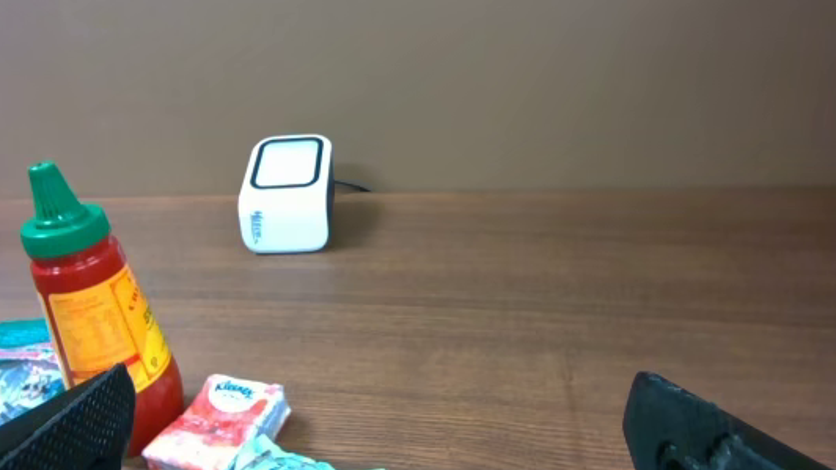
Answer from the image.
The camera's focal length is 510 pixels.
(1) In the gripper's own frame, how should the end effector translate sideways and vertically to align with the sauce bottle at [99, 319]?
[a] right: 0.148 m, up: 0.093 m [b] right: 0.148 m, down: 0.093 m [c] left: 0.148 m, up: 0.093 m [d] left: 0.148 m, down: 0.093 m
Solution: d
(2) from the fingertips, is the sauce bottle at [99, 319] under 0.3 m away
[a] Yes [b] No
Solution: a
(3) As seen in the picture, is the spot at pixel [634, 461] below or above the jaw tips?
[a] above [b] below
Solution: b
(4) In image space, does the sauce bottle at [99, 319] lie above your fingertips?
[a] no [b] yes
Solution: b
